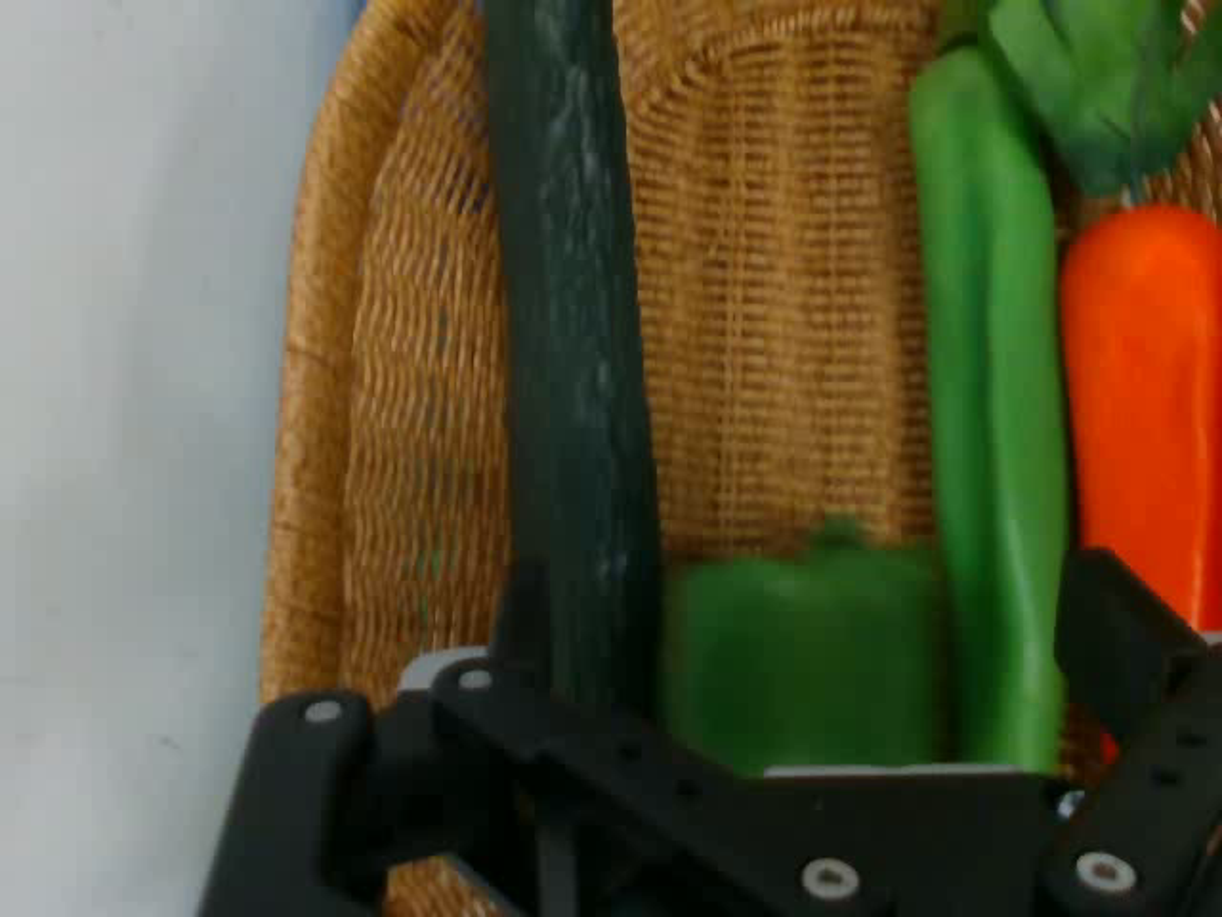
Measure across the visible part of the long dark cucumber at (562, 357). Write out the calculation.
Real size: about 3.3 cm
Endpoints: (510, 360), (640, 353)
Size in the image = sqrt((640 - 510)^2 + (360 - 353)^2) = 130 px
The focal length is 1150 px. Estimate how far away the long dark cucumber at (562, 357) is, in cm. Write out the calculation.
Depth = focal length * real size / size in the image = 1150 * 3.3 / 130 = 29.2 cm
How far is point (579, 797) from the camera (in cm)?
11.4
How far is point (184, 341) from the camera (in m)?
0.367
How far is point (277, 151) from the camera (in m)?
0.372
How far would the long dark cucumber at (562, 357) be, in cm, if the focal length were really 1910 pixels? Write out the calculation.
Depth = focal length * real size / size in the image = 1910 * 3.3 / 130 = 48.5 cm
